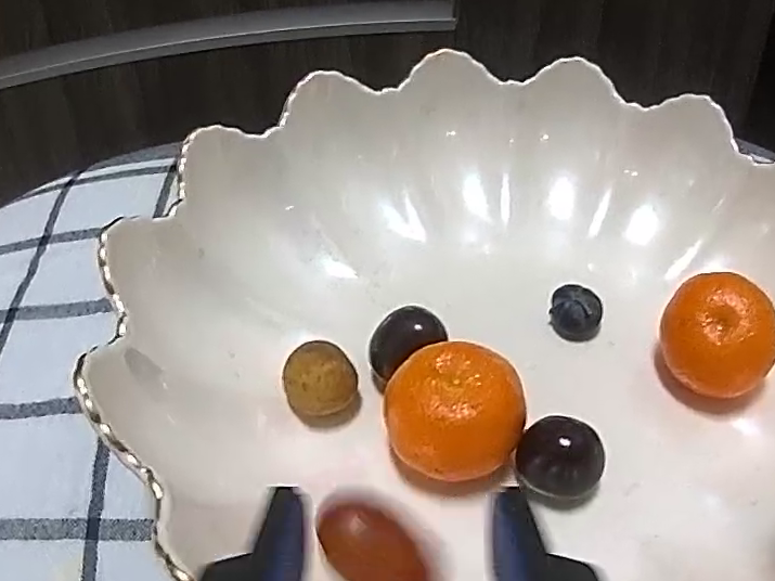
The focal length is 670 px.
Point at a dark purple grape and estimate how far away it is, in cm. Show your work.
Pixel: (558, 457)
Edges: (547, 497), (573, 419)
Size in the image = √((573 − 547)² + (497 − 419)²) = 82 px
Real size ≈ 2.6 cm
Distance from the camera = focal length × real size ÷ size in the image = 670 × 2.6 ÷ 82 = 21.2 cm
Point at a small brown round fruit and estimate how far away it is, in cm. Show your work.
Pixel: (318, 378)
Edges: (310, 342), (329, 417)
Size in the image = √((329 − 310)² + (417 − 342)²) = 77 px
Real size ≈ 2.6 cm
Distance from the camera = focal length × real size ÷ size in the image = 670 × 2.6 ÷ 77 = 22.6 cm
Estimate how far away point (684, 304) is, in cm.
22.1
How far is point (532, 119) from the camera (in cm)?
29.1
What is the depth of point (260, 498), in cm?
19.2
